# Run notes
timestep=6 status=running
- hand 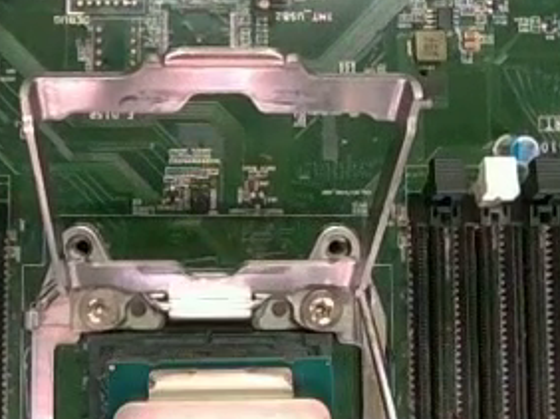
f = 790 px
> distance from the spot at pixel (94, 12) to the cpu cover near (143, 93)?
6.3cm
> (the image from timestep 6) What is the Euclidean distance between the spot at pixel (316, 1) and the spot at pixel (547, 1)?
5.2cm
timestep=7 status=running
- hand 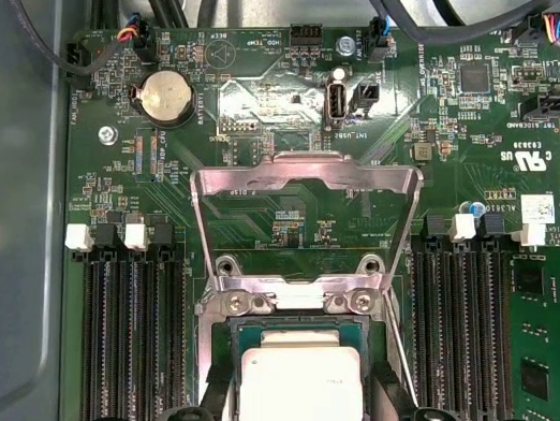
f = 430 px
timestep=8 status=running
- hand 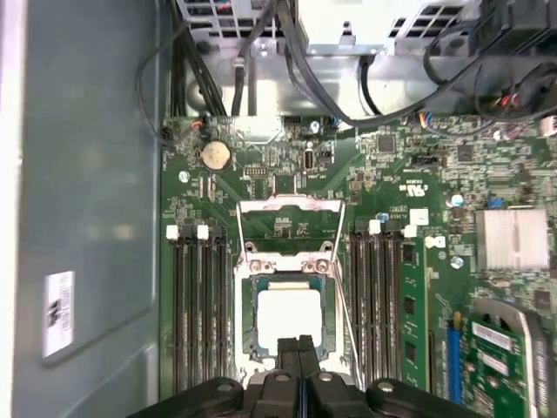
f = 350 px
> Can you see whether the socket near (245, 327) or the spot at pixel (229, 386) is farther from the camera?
the socket near (245, 327)
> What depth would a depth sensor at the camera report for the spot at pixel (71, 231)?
14.1cm
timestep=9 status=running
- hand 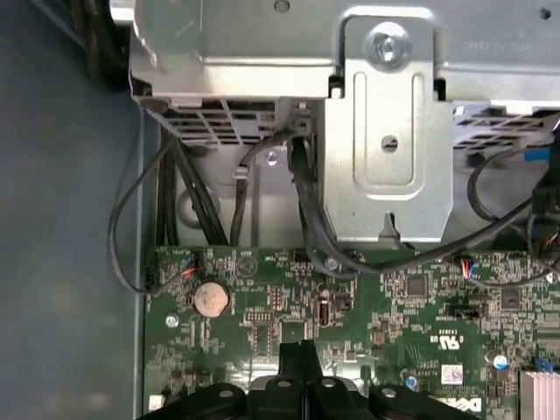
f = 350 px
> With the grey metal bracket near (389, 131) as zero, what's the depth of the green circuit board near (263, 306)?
7.9cm
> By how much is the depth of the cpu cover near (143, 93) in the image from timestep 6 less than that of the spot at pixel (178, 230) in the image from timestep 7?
4.9cm
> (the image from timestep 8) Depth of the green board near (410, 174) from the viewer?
24.9cm
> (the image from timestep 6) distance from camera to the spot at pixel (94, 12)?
16.8cm
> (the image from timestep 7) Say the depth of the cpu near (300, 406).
15.0cm
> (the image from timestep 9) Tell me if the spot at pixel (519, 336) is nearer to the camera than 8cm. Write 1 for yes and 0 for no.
0
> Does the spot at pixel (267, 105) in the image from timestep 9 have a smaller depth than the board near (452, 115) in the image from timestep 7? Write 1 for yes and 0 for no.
1
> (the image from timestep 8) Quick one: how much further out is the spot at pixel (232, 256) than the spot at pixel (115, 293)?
6.4cm
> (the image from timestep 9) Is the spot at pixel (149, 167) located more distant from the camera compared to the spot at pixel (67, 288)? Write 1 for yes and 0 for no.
1
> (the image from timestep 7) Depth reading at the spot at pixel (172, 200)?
16.5cm
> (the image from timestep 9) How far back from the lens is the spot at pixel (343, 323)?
20.7cm
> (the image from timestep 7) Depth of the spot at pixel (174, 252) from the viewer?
16.2cm
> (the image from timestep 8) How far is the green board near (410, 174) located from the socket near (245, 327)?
16.0cm
